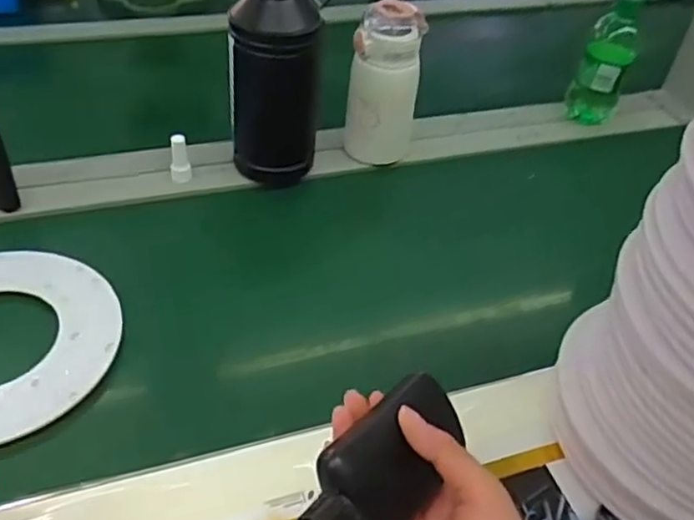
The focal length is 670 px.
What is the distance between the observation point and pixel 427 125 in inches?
33.34

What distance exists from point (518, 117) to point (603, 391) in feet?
1.68

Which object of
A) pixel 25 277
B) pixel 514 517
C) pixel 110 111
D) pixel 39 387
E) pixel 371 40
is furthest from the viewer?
pixel 110 111

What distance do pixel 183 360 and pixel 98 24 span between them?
25.00 inches

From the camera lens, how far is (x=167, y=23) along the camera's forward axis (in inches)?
38.49

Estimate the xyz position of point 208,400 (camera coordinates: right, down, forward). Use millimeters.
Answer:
(-112, 113, 537)

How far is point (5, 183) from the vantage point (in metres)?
0.62

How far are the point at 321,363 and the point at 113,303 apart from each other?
0.589ft

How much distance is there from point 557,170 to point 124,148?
2.591ft

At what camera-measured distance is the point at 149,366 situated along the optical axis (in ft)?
1.75

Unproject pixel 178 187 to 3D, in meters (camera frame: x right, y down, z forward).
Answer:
(-0.175, -0.075, 0.683)

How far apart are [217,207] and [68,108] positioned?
1.916ft

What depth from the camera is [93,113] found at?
112.3 cm

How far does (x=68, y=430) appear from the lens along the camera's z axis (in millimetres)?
489

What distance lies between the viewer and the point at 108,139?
1166 millimetres

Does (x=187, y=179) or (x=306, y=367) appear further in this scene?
(x=187, y=179)

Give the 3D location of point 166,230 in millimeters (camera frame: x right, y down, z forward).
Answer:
(-174, -28, 636)

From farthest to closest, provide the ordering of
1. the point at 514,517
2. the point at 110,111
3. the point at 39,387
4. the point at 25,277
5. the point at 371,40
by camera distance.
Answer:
the point at 110,111 > the point at 371,40 > the point at 25,277 > the point at 39,387 > the point at 514,517

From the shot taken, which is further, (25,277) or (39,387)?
(25,277)

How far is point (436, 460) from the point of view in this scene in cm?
33.3

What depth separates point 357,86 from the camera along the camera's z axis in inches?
27.38

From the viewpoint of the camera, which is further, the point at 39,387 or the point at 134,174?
the point at 134,174

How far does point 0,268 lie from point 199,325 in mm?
173
